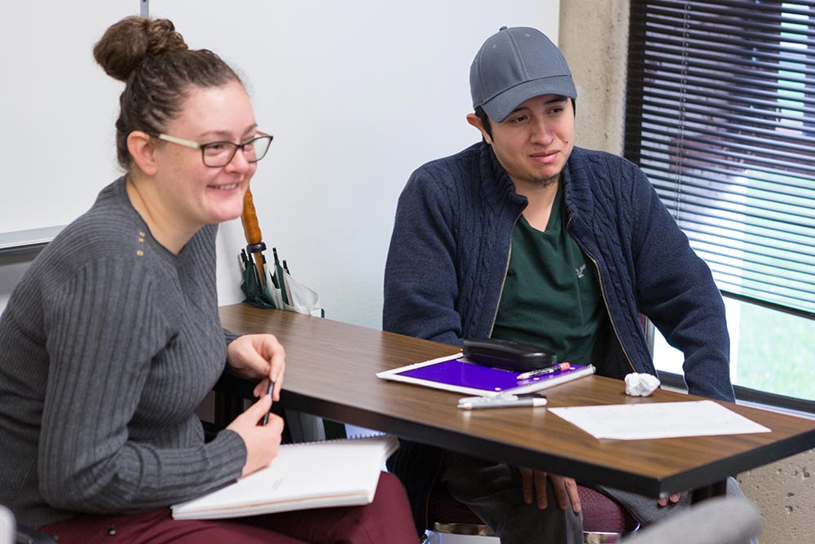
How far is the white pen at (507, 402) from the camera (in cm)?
408.3
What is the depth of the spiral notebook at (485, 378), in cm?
423.3
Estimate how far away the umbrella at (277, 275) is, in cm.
493.1
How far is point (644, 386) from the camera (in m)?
4.162
